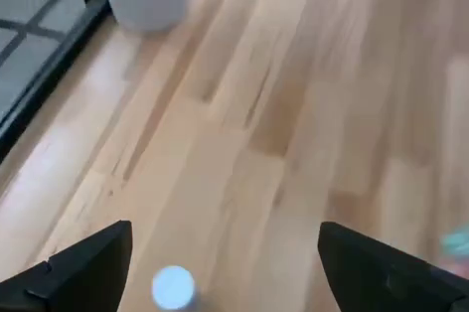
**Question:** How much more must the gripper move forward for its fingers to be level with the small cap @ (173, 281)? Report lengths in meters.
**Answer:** Along the gripper's pointing direction, the small cap @ (173, 281) lies ahead of the fingertips by 0.076 meters.

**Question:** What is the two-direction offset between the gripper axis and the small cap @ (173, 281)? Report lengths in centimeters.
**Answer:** In the end effector's frame, pointing the fingers straight at the small cap @ (173, 281) calls for a shift of 2.9 centimeters left and 7.6 centimeters down.

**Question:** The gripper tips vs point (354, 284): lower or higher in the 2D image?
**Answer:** The gripper tips are higher in the 2D image.

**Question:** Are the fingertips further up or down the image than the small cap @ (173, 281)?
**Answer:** The fingertips are further up in the image.

